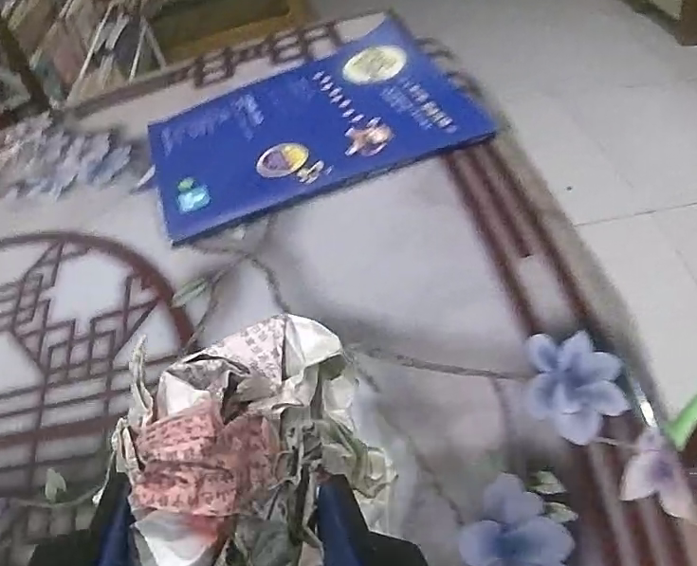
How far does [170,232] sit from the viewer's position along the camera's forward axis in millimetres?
403

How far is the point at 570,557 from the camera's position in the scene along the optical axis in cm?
23.0

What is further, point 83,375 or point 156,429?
point 83,375

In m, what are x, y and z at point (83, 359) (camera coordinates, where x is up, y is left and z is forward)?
(-0.048, 0.170, 0.347)

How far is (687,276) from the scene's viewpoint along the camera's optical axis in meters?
1.250

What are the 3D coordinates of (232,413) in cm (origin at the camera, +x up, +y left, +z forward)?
(-2.9, 2.5, 12.5)

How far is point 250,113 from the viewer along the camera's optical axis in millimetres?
488

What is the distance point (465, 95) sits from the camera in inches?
17.94

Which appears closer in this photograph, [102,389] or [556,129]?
[102,389]

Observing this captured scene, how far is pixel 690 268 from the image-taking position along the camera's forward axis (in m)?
1.261

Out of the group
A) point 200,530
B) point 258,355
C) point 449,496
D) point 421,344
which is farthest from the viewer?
point 421,344

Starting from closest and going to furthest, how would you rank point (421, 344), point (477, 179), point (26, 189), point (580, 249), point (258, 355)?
point (258, 355) < point (421, 344) < point (580, 249) < point (477, 179) < point (26, 189)

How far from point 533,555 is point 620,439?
0.243 ft

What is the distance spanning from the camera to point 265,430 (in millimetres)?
122

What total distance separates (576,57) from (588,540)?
6.948 ft

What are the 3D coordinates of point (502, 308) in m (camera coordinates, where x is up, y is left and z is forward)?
(-0.013, -0.088, 0.327)

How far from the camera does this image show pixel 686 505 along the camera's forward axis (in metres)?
0.234

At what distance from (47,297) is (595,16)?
252.0cm

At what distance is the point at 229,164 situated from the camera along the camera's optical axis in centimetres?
44.3

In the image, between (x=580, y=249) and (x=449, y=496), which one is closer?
(x=449, y=496)

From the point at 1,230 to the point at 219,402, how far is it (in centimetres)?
45.5

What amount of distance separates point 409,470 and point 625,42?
7.636 feet

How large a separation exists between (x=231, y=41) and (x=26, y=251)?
1.722m
